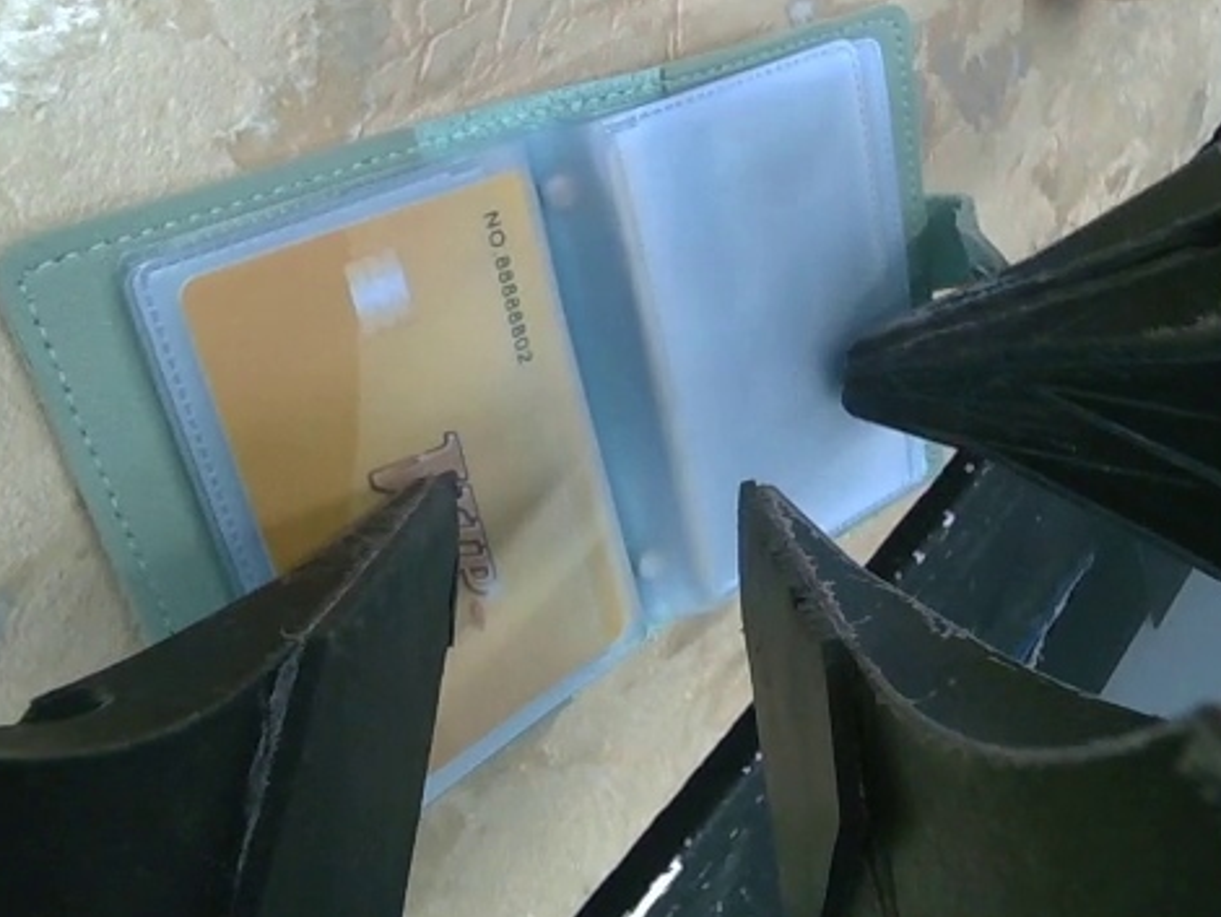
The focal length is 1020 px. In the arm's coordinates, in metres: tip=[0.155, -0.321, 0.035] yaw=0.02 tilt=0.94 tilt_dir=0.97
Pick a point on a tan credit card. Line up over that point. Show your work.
Tan credit card: pixel (385, 349)
Spot straight below the gripper: (520, 477)
Error right in the picture ≈ -0.023 m
Error up in the picture ≈ 0.022 m
Picture right, in the arm's axes = (cos(yaw), sin(yaw)) = (cos(0.02), sin(0.02)) = (1.000, 0.020)
Picture up, in the arm's axes = (-sin(yaw), cos(yaw)) = (-0.020, 1.000)
Move = error right × picture right + error up × picture up = -0.023 × (1.000, 0.020) + 0.022 × (-0.020, 1.000) = (-0.023, 0.022) m
Goal = tip + move = (0.155, -0.321) + (-0.023, 0.022) = (0.132, -0.299) m
Length of the move = √((-0.023)² + 0.022²) = 0.032 m
Lined up before the move (within 0.02 m)? 0.032 ≥ 0.02, so no
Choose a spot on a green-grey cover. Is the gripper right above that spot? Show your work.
Green-grey cover: pixel (55, 284)
Spot straight below the gripper: (520, 477)
Error right in the picture ≈ -0.063 m
Error up in the picture ≈ 0.033 m
Picture right, in the arm's axes = (cos(yaw), sin(yaw)) = (cos(0.02), sin(0.02)) = (1.000, 0.020)
Picture up, in the arm's axes = (-sin(yaw), cos(yaw)) = (-0.020, 1.000)
Move = error right × picture right + error up × picture up = -0.063 × (1.000, 0.020) + 0.033 × (-0.020, 1.000) = (-0.064, 0.032) m
Goal = tip + move = (0.155, -0.321) + (-0.064, 0.032) = (0.091, -0.289) m
Length of the move = √((-0.064)² + 0.032²) = 0.072 m
Lined up (within 0.02 m)? 0.072 ≥ 0.02, so no
